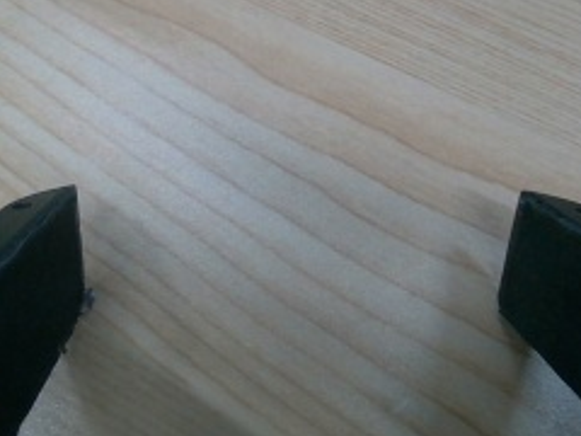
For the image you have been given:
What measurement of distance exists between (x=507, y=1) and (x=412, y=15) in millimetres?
27

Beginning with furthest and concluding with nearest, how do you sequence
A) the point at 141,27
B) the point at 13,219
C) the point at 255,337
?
the point at 141,27 → the point at 255,337 → the point at 13,219

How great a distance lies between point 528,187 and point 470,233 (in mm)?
19

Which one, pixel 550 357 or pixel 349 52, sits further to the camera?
pixel 349 52

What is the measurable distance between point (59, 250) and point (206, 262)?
0.034m

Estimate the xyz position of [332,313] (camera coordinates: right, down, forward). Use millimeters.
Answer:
(8, 19, 105)

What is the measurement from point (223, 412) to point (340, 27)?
9.7 centimetres

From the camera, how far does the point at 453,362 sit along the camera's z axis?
0.339 feet

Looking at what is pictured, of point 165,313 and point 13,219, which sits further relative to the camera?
point 165,313

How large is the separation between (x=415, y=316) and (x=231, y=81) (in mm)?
68

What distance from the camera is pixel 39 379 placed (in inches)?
2.93

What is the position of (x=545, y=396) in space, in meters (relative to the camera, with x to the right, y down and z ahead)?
(0.047, 0.033, 0.103)

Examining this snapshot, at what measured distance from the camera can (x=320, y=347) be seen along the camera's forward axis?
102 mm

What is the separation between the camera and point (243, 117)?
12.2 centimetres

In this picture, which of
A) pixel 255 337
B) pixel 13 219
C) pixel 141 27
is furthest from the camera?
pixel 141 27

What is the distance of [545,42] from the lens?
13.9 centimetres

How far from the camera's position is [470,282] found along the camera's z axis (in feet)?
0.362

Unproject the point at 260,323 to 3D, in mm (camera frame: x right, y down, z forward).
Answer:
(-6, 20, 103)

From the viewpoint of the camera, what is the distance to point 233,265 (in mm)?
107

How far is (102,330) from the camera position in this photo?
0.326ft

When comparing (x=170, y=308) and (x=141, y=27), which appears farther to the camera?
(x=141, y=27)

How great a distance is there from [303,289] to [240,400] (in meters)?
0.024

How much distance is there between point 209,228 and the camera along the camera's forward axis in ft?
0.360
